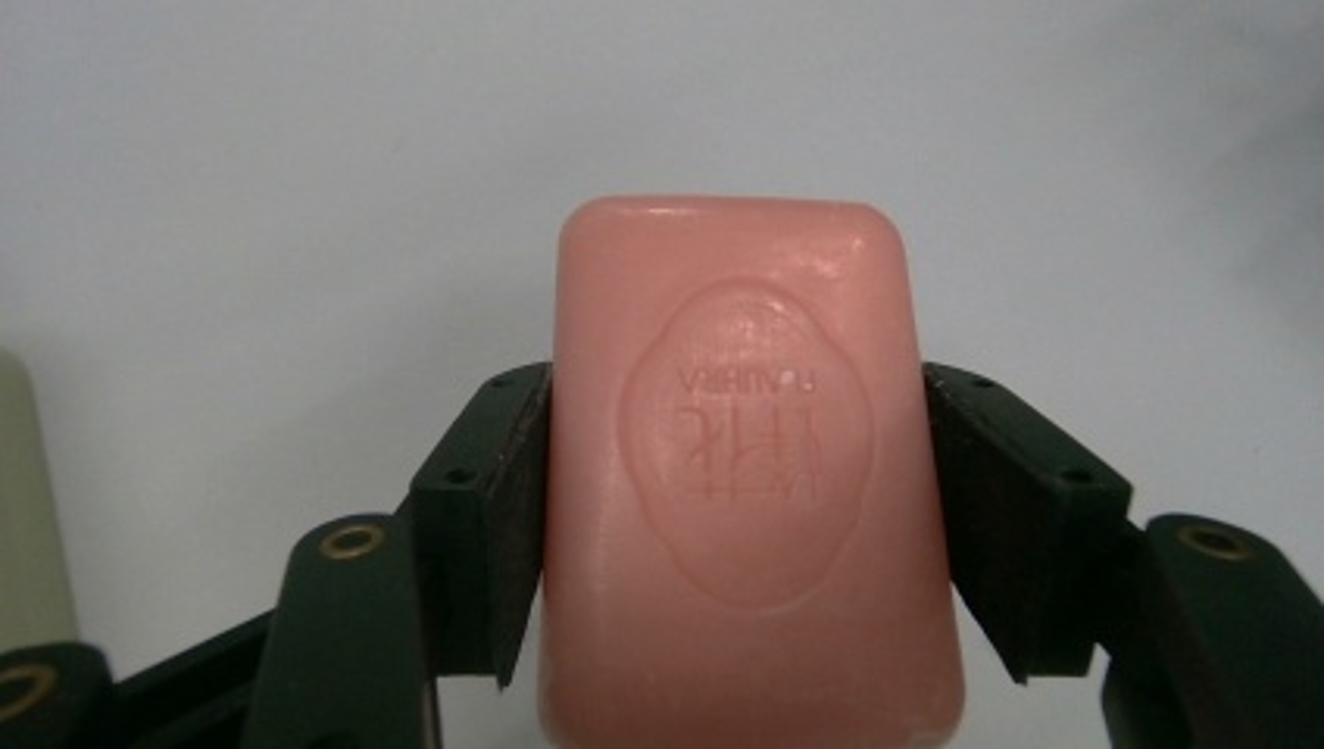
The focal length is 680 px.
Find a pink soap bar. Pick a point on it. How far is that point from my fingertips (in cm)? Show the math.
Where the fingertips would meet: at (720, 419), depth ≈ 11.4 cm
Pink soap bar: at (750, 631), depth ≈ 6.8 cm
Forward = object depth − fingertip depth = 6.8 − 11.4 = -4.6 cm
Right of the fingertips ≈ -0.1 cm
Down from the fingertips ≈ 1.8 cm
Total distance = √(forward² + right² + down²) = √((-4.6)² + (-0.1)² + 1.8²) = 4.9 cm
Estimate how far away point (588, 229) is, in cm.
8.2
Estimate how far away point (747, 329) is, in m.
0.078
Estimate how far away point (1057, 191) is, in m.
0.215
